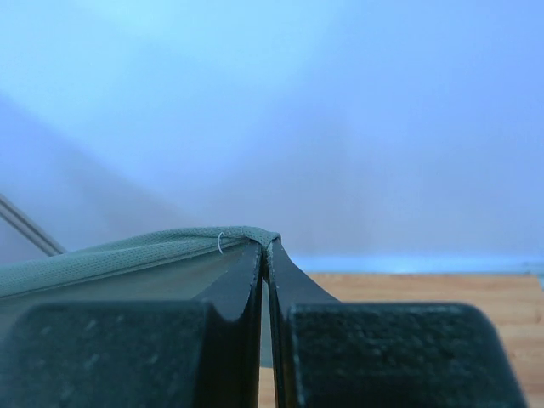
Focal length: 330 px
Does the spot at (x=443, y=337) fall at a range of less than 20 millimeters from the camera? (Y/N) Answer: N
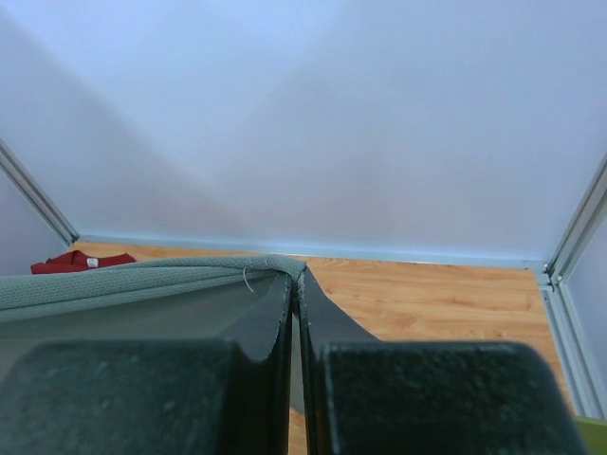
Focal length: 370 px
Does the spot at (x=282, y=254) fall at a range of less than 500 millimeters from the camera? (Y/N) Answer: N
